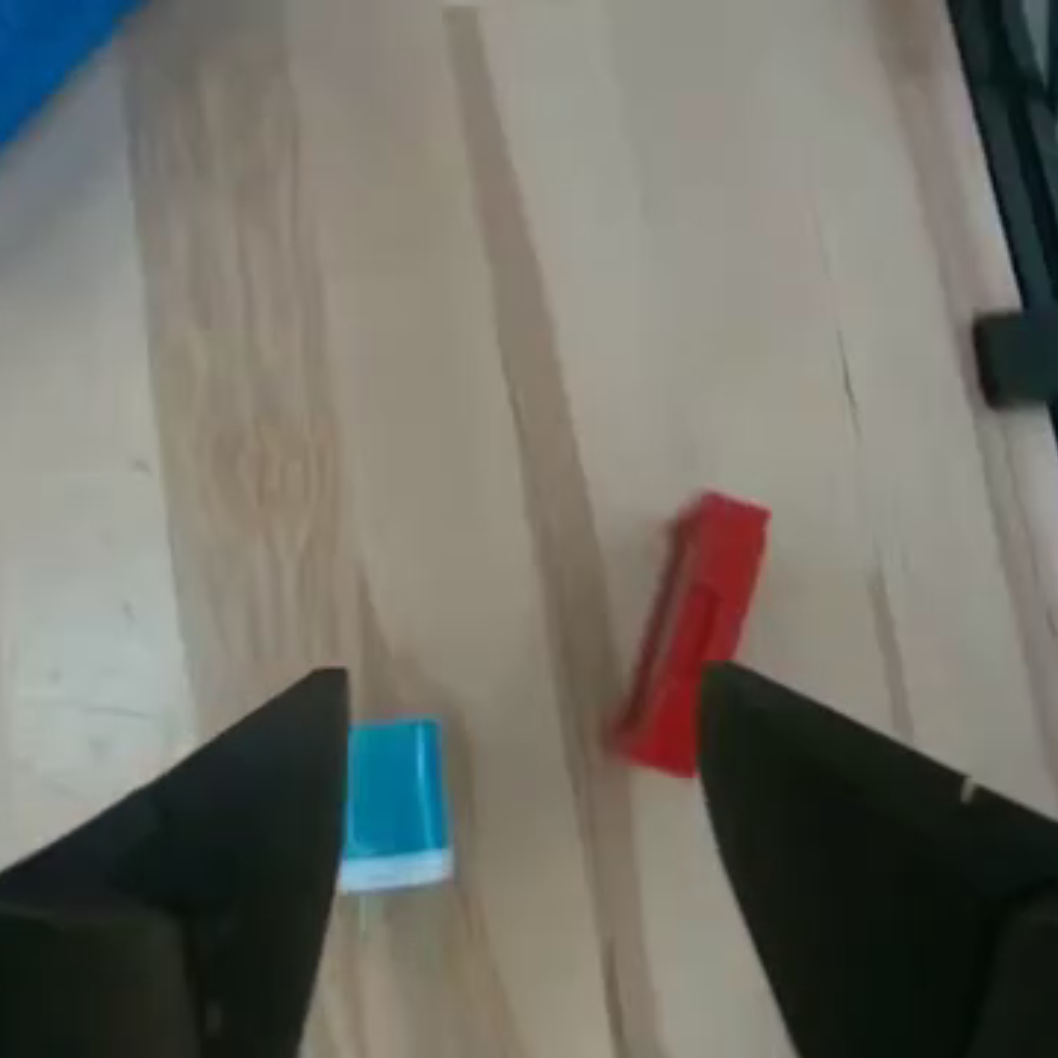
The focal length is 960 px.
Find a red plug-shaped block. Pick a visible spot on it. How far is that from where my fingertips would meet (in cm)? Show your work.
Where the fingertips would meet: at (537, 706), depth: about 11.0 cm
Red plug-shaped block: at (720, 531), depth: about 21.0 cm
Forward = object depth - fingertip depth = 21.0 - 11.0 = 10.0 cm
Right of the fingertips: about 5.0 cm
Down from the fingertips: about -2.1 cm
Total distance = sqrt(forward^2 + right^2 + down^2) = sqrt(10.0^2 + 5.0^2 + (-2.1)^2) = 11.4 cm
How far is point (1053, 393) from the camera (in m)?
0.246
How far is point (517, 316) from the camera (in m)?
0.252
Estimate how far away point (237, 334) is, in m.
0.249
